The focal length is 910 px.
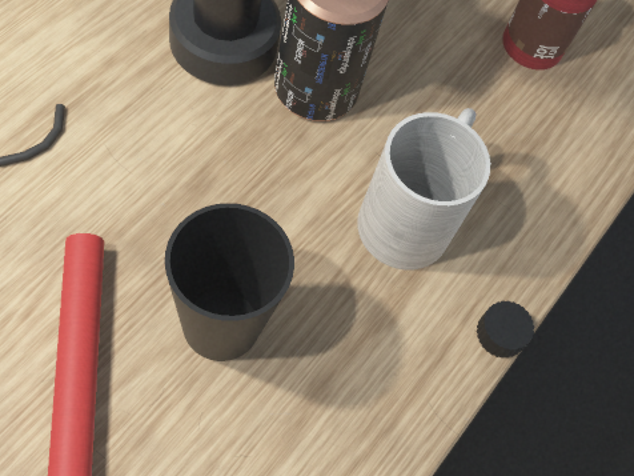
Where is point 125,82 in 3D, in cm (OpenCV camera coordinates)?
(-14.2, -11.6, 68.1)

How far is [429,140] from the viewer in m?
0.61

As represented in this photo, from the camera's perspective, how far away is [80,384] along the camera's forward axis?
0.55 meters

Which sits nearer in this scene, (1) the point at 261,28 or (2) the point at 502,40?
(1) the point at 261,28

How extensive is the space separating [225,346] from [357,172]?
185 millimetres

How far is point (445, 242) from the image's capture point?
619mm

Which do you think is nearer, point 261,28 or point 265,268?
point 265,268

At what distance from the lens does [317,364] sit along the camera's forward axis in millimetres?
605

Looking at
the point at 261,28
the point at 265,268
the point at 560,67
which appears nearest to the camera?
the point at 265,268

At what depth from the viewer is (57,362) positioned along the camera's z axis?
0.56 m

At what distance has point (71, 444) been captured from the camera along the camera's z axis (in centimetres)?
53.6

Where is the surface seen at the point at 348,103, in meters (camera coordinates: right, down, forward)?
(0.023, -0.100, 0.677)

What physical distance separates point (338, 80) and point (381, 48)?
4.11 inches

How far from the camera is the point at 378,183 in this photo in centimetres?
58.8

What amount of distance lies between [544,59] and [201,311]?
38.3cm

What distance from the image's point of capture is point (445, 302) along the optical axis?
0.64 m

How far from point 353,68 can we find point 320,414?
236mm
